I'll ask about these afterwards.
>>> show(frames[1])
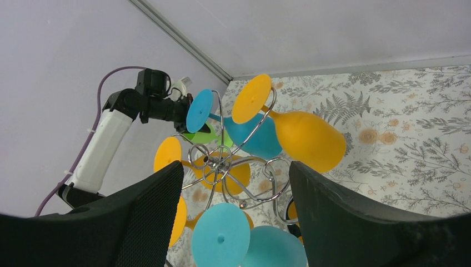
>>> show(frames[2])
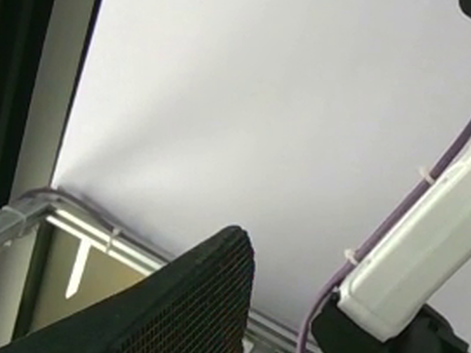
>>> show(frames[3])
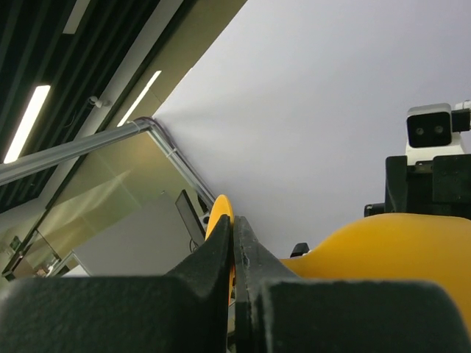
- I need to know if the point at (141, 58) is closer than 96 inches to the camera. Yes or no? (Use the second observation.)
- yes
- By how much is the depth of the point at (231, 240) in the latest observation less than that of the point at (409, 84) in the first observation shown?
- 16.7 inches
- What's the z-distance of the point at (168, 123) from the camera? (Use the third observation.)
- roughly 38.1 inches
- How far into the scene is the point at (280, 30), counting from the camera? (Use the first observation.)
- roughly 25.7 inches
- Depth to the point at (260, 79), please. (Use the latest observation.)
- roughly 31.1 inches
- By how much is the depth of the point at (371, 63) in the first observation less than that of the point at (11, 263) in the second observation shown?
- 114.9 inches
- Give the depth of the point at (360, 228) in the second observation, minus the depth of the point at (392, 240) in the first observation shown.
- 35.1 inches
